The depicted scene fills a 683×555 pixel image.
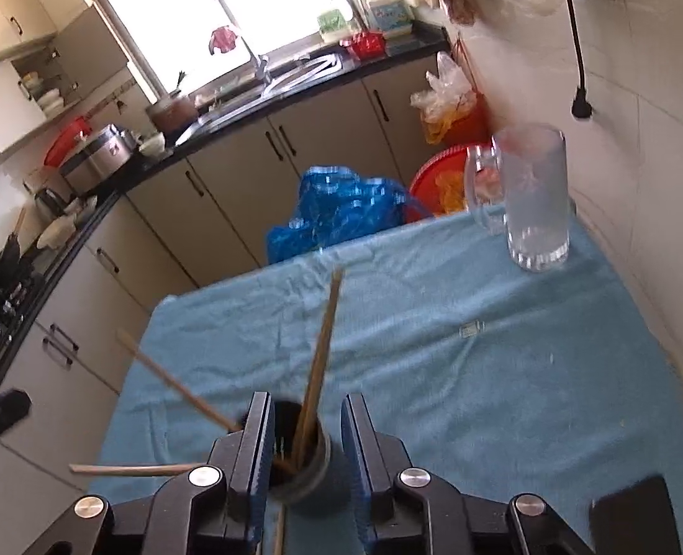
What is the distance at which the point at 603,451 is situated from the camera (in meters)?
0.242

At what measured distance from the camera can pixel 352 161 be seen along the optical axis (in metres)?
1.409

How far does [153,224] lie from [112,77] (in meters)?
0.892

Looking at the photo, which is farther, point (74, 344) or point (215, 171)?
point (215, 171)

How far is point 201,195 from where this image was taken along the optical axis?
1.486m

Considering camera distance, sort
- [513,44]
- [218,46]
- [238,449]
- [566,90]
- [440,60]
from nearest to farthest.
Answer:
1. [238,449]
2. [566,90]
3. [513,44]
4. [440,60]
5. [218,46]

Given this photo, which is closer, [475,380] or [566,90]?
[475,380]

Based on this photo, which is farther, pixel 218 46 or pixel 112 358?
pixel 218 46

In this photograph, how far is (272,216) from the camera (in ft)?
5.133

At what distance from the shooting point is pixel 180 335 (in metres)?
0.560

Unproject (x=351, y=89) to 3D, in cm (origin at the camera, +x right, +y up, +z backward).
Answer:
(4.8, 66.4, -122.9)

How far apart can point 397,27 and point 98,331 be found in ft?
5.606

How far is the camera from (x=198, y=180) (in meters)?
1.438

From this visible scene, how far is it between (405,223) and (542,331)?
0.475 meters

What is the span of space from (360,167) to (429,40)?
0.574 metres

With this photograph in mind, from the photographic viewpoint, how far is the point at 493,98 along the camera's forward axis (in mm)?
940

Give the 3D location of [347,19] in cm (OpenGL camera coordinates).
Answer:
(5.8, 121.4, -149.6)

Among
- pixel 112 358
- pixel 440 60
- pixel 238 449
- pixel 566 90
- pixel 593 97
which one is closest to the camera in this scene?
pixel 238 449

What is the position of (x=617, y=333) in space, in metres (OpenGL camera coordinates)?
(0.284, -0.050, -0.312)

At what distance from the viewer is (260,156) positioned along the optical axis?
138.3 cm

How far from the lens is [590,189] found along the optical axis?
583 mm

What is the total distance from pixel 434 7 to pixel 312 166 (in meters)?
0.805

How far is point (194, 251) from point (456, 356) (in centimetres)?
154.8
